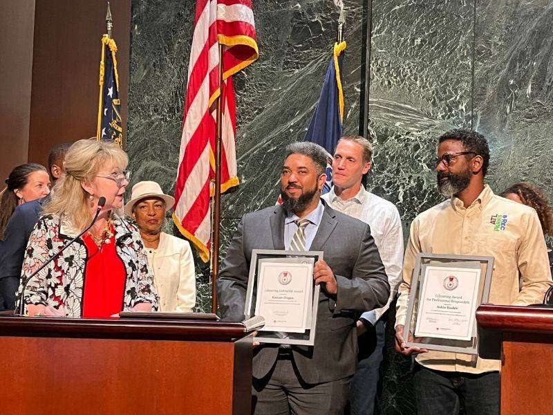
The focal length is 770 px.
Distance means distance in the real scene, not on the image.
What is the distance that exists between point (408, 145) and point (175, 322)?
341 cm

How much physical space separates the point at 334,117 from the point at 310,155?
5.33 ft

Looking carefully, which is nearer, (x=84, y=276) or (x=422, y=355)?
(x=84, y=276)

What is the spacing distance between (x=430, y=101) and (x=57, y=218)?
3155mm

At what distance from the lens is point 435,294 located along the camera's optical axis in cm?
371

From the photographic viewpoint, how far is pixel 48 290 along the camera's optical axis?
318 cm

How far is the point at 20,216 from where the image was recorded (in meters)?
4.46

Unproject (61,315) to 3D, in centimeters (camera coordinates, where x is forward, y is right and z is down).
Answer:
(298, -84, 42)

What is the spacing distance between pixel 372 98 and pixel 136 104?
80.0 inches

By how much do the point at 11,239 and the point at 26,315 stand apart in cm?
159

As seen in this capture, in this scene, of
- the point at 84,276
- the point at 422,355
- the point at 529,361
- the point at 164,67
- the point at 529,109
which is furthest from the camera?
the point at 164,67

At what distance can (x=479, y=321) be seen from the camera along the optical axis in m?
2.25

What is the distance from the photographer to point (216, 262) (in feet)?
18.6

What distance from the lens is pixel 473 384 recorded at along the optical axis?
380cm

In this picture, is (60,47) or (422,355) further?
(60,47)

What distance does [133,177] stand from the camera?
20.9 ft

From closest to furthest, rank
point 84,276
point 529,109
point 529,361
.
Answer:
point 529,361 → point 84,276 → point 529,109

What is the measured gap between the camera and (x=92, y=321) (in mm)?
2580

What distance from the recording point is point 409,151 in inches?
219

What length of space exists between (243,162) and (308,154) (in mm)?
2124

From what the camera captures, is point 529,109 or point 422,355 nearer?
point 422,355

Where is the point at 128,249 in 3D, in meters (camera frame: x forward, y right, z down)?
(3.41, -0.66, 0.19)

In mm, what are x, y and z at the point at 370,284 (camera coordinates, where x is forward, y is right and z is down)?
(3850, 470, 387)
